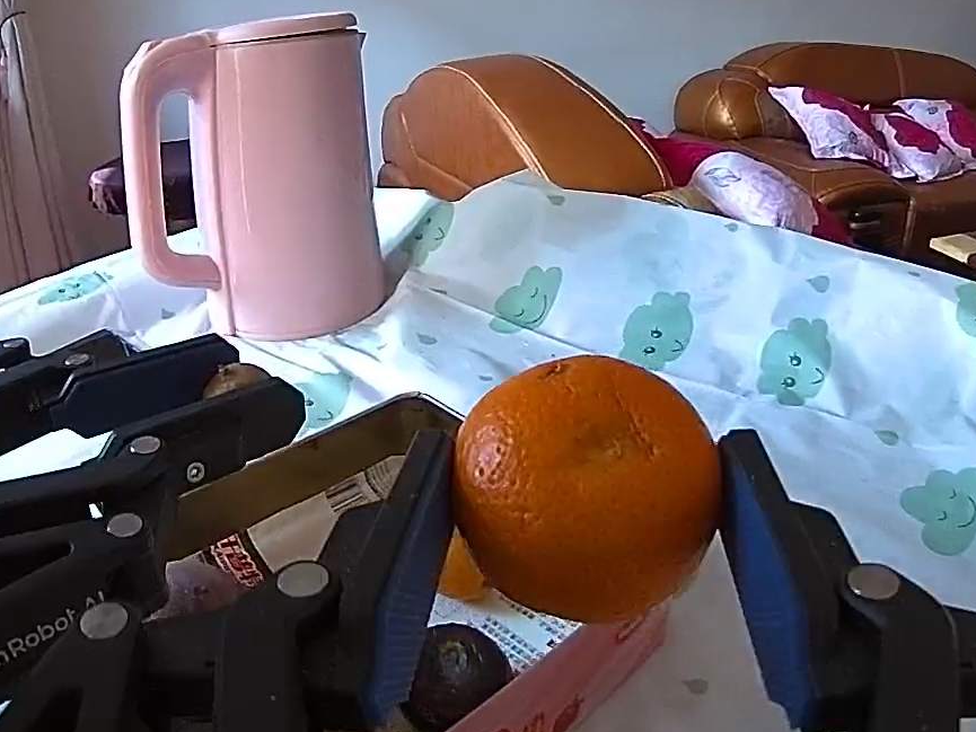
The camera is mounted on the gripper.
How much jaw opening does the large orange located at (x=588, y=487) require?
Close to 1.7 inches.
